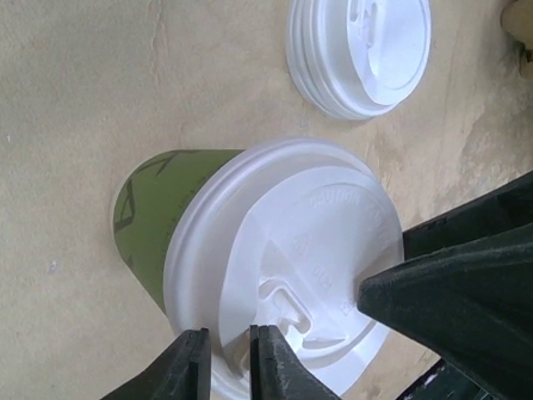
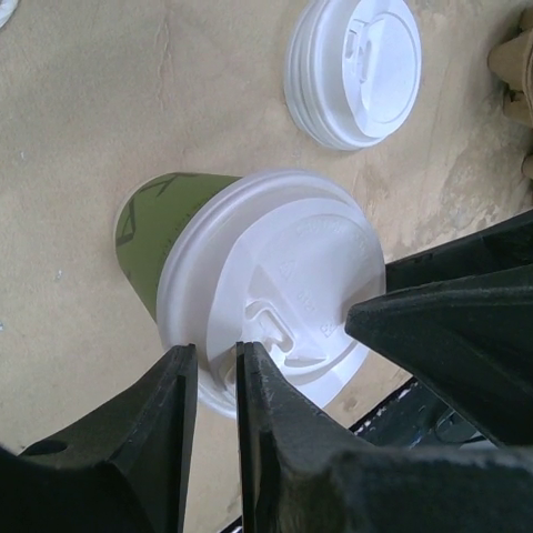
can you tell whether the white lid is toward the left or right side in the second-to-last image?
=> Right
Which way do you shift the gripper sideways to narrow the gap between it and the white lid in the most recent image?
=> Right
